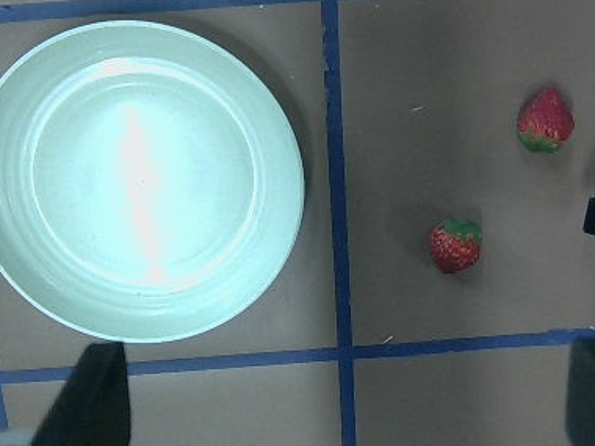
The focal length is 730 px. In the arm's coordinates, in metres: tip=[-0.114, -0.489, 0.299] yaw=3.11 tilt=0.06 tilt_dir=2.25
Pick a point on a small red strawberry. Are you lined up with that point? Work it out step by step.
Small red strawberry: at (454, 241)
Spot straight below the gripper: (304, 119)
Error right in the image ~ 0.089 m
Error up in the image ~ -0.073 m
Image right, in the arm's axes = (cos(yaw), sin(yaw)) = (cos(3.11), sin(3.11)) = (-1.000, 0.032)
Image up, in the arm's axes = (-sin(yaw), cos(yaw)) = (-0.032, -1.000)
Move = error right * image right + error up * image up = 0.089 * (-1.000, 0.032) + (-0.073) * (-0.032, -1.000) = (-0.087, 0.076) m
New position = tip + move = (-0.114, -0.489) + (-0.087, 0.076) = (-0.201, -0.413) m
Length of the move = sqrt((-0.087)**2 + 0.076**2) = 0.116 m
Lined up (within 0.02 m)? 0.116 >= 0.02, so no
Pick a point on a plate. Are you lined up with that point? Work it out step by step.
Plate: at (137, 168)
Spot straight below the gripper: (304, 119)
Error right in the image ~ -0.103 m
Error up in the image ~ -0.026 m
Image right, in the arm's axes = (cos(yaw), sin(yaw)) = (cos(3.11), sin(3.11)) = (-1.000, 0.032)
Image up, in the arm's axes = (-sin(yaw), cos(yaw)) = (-0.032, -1.000)
Move = error right * image right + error up * image up = -0.103 * (-1.000, 0.032) + (-0.026) * (-0.032, -1.000) = (0.104, 0.023) m
New position = tip + move = (-0.114, -0.489) + (0.104, 0.023) = (-0.010, -0.466) m
Length of the move = sqrt(0.104**2 + 0.023**2) = 0.107 m
Lined up (within 0.02 m)? 0.107 >= 0.02, so no
